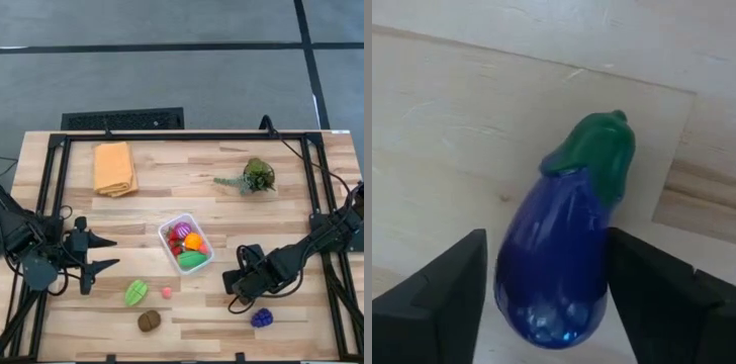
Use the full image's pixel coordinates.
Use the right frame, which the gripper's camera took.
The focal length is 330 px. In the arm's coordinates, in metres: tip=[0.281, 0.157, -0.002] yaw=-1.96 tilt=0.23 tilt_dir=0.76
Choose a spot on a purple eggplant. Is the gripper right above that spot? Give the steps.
Purple eggplant: at (566, 256)
Going straight down, the gripper lands at: (546, 240)
Error right in the image: about 0.007 m
Error up in the image: about 0.003 m
Image right, in the arm's axes = (cos(yaw), sin(yaw)) = (cos(-1.96), sin(-1.96)) = (-0.379, -0.925)
Image up, in the arm's axes = (-sin(yaw), cos(yaw)) = (0.925, -0.379)
Move = error right * image right + error up * image up = 0.007 * (-0.379, -0.925) + 0.003 * (0.925, -0.379) = (0.000, -0.008) m
Goal = tip + move = (0.281, 0.157) + (0.000, -0.008) = (0.281, 0.149) m
Distance to move = sqrt(0.000^2 + (-0.008)^2) = 0.008 m
Lined up (within 0.02 m)? 0.008 < 0.02, so yes
